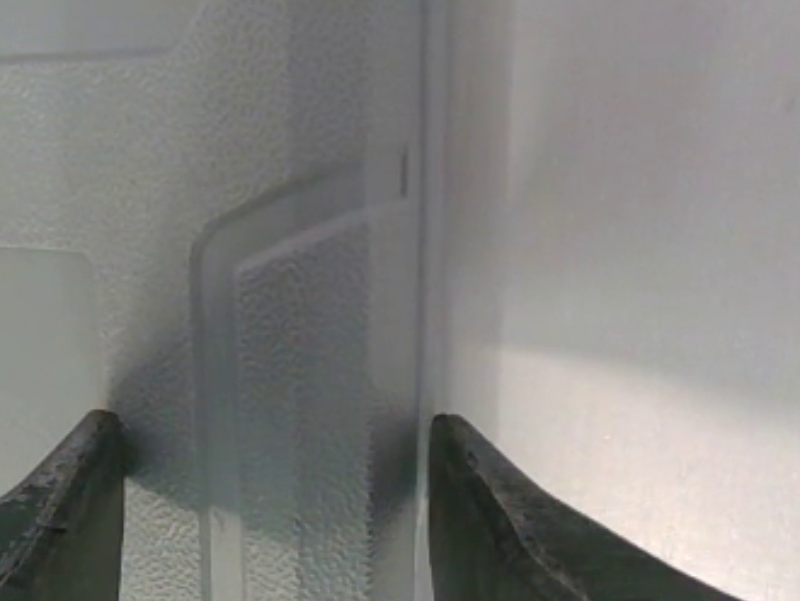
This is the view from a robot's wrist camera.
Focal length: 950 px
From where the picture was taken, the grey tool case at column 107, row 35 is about 13 cm away.
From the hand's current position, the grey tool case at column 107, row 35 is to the left.
